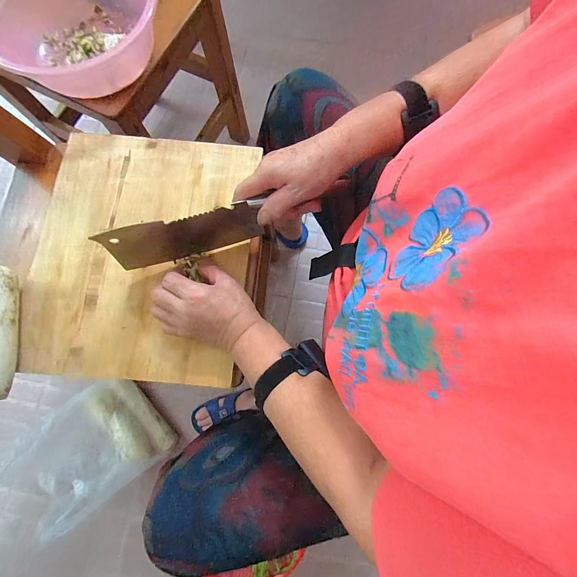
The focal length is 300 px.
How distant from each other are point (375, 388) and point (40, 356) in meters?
0.437

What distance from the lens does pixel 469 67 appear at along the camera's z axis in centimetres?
28.8

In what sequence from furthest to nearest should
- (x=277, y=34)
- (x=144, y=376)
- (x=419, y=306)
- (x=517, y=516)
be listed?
(x=277, y=34) → (x=144, y=376) → (x=419, y=306) → (x=517, y=516)

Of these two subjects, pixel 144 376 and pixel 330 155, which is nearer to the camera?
pixel 330 155

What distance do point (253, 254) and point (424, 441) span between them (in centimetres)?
33.0

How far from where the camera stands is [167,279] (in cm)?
35.8

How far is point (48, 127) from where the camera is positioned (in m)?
0.737

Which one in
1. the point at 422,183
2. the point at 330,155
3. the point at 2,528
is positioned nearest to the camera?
the point at 422,183

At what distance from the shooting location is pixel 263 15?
1159 millimetres

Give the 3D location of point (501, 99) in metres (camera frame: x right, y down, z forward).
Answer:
(0.129, -0.114, 0.184)

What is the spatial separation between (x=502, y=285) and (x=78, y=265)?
48.4 cm

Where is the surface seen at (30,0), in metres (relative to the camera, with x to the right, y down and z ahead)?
(-0.423, -0.472, 0.498)

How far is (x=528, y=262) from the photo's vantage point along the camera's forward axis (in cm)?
13.6

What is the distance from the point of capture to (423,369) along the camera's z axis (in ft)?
0.575

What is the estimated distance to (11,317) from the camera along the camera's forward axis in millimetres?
387

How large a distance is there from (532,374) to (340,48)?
143.2 centimetres

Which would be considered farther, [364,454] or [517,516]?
[364,454]

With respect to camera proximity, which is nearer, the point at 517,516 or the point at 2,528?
the point at 517,516

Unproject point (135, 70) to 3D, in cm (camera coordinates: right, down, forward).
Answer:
(-24.2, -34.6, 48.1)

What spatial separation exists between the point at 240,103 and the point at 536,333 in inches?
35.94

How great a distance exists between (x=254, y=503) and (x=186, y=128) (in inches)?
40.77

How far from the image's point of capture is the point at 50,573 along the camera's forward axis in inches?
26.33

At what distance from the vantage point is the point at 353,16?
3.736ft
